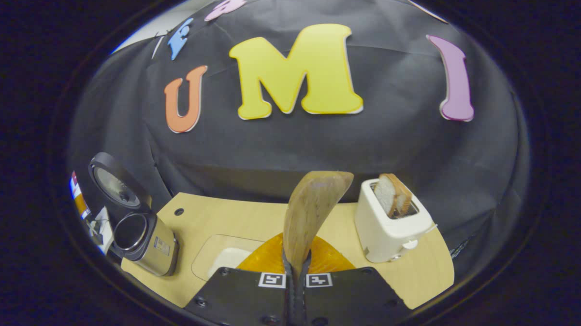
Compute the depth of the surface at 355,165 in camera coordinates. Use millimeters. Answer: 394 millimeters
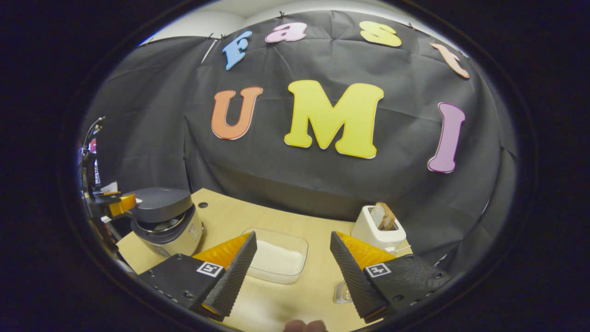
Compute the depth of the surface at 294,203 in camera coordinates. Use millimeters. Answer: 666 millimeters
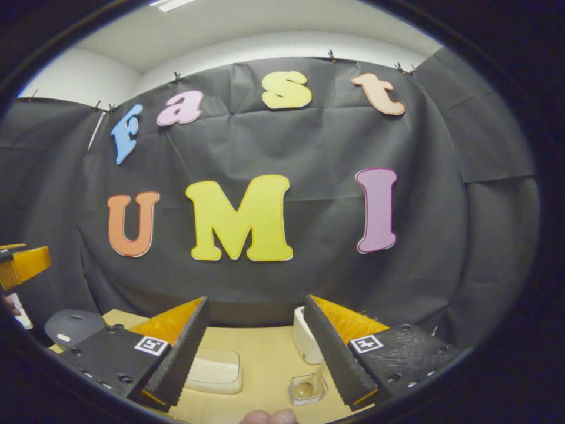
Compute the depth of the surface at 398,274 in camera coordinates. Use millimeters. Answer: 557 millimeters
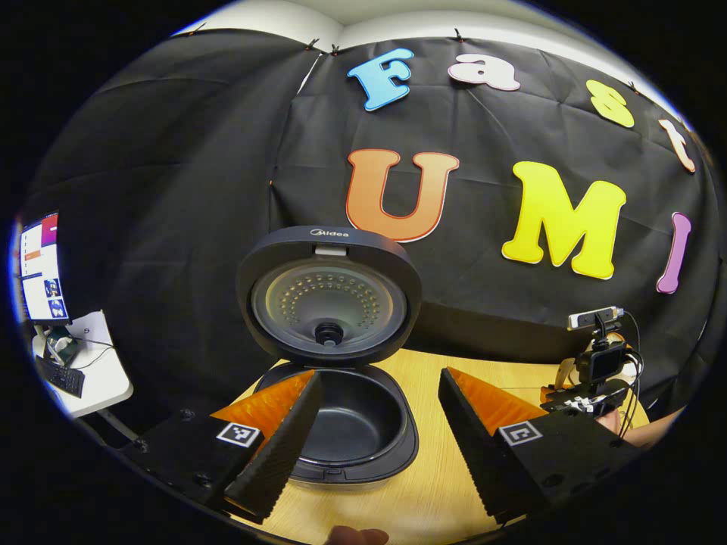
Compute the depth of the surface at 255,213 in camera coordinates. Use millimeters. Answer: 690 millimeters
